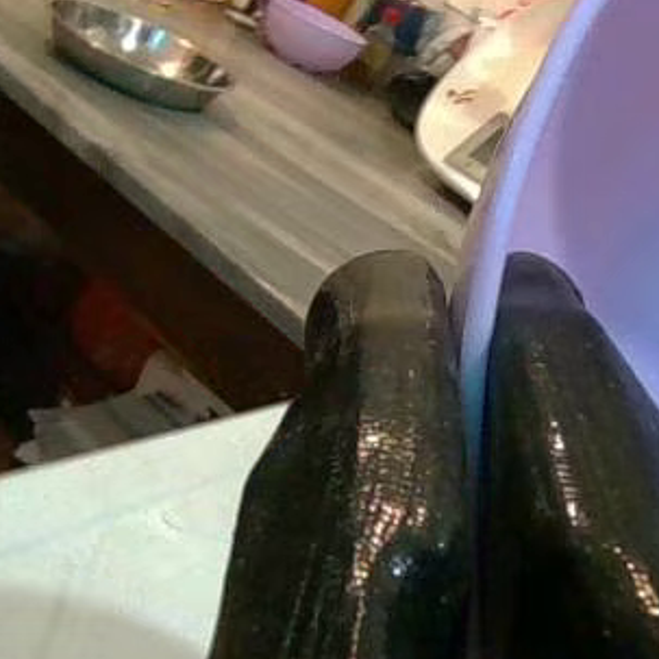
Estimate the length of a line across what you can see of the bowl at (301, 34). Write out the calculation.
Real span ≈ 11.9 cm
Edges: (264, 13), (349, 62)
Span in pixels = sqrt((349 - 264)^2 + (62 - 13)^2) = 98 px
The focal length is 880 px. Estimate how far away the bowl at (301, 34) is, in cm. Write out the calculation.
Distance = focal length * real span / span in pixels = 880 * 11.9 / 98 = 106.9 cm
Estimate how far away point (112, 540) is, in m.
0.269
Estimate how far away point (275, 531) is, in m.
0.061
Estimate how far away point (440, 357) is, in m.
0.071
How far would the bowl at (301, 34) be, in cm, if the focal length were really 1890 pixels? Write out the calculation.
Distance = focal length * real span / span in pixels = 1890 * 11.9 / 98 = 229.5 cm
